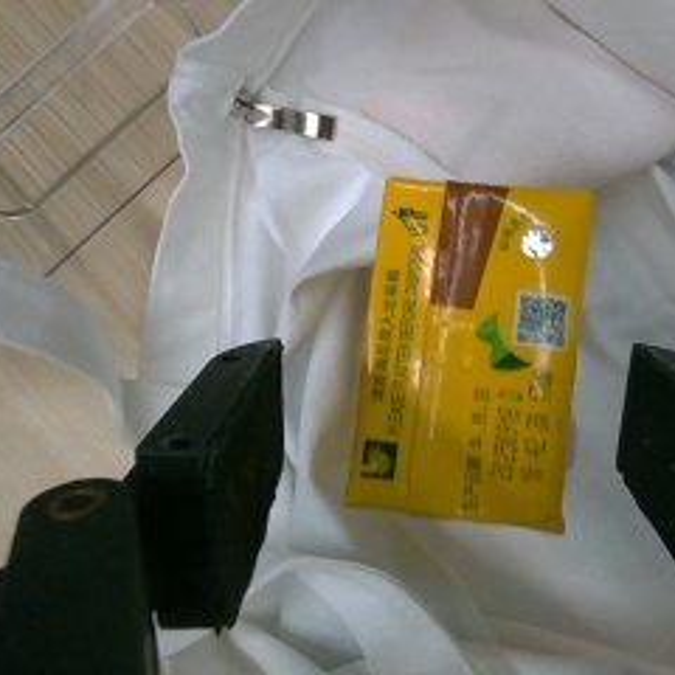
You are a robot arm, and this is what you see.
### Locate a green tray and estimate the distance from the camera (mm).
Not found.

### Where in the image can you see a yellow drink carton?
(x=473, y=350)

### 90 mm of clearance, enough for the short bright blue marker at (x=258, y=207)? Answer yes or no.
Short bright blue marker not visible.

